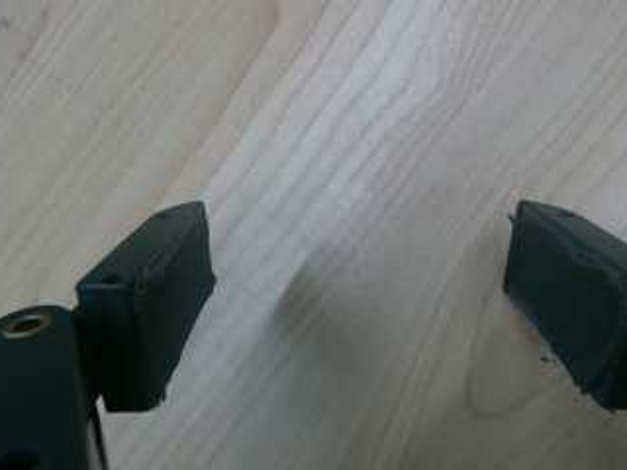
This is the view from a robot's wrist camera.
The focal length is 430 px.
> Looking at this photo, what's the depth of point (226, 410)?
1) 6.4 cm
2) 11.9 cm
2) 11.9 cm
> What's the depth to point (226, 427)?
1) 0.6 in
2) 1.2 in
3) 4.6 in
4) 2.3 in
3) 4.6 in
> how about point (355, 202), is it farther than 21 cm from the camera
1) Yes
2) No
2) No
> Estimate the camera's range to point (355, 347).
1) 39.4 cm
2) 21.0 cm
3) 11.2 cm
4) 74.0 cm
3) 11.2 cm
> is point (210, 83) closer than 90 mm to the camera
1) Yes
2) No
2) No
